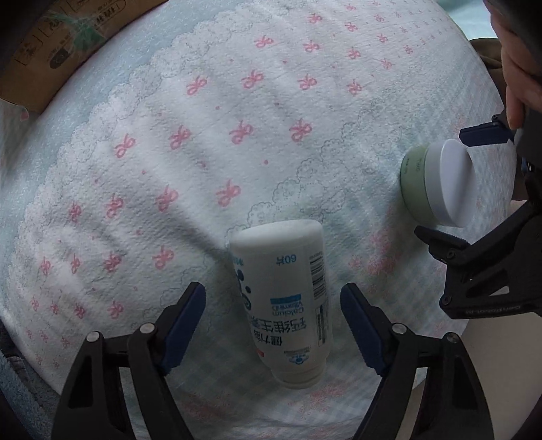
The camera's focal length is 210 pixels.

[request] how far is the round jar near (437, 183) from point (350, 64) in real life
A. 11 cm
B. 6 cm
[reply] A. 11 cm
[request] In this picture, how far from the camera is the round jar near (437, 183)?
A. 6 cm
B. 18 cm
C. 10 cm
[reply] C. 10 cm
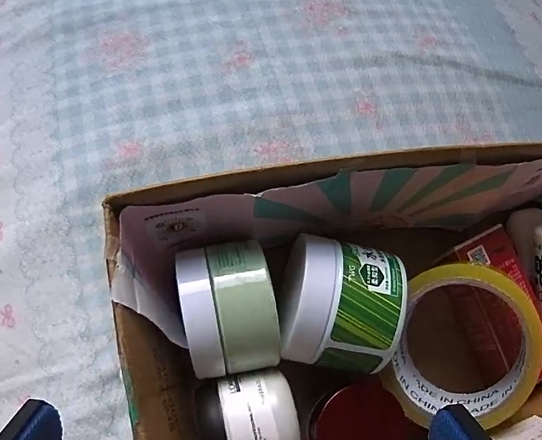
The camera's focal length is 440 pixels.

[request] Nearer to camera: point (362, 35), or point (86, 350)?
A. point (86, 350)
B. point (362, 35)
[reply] A. point (86, 350)
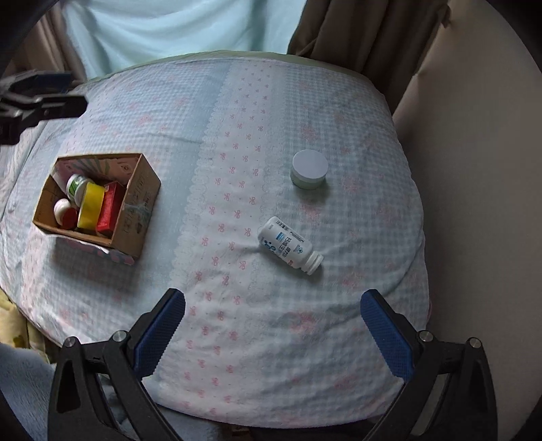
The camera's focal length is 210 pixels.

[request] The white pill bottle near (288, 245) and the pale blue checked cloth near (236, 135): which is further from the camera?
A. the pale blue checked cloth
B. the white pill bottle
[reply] A. the pale blue checked cloth
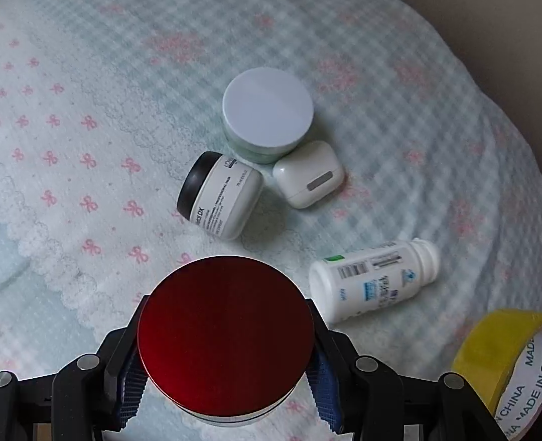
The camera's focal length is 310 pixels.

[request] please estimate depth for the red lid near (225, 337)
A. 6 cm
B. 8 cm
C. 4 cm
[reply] B. 8 cm
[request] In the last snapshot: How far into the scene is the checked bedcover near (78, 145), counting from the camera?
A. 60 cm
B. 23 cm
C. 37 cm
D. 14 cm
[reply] B. 23 cm
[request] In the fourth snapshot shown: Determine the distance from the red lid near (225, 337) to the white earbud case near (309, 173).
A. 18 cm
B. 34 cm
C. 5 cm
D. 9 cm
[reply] A. 18 cm
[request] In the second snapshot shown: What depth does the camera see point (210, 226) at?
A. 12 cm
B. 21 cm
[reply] B. 21 cm
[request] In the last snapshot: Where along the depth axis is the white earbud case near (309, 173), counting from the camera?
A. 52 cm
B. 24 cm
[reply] B. 24 cm
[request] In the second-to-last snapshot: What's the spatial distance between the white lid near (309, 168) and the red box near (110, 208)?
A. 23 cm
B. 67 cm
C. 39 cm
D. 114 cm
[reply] C. 39 cm
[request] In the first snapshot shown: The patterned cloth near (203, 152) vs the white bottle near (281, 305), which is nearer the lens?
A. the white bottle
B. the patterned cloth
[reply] A. the white bottle
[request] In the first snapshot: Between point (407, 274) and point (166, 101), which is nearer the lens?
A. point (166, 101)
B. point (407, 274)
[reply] A. point (166, 101)
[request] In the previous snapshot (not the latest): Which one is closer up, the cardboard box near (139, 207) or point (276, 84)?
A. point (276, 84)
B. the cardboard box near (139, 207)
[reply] B. the cardboard box near (139, 207)
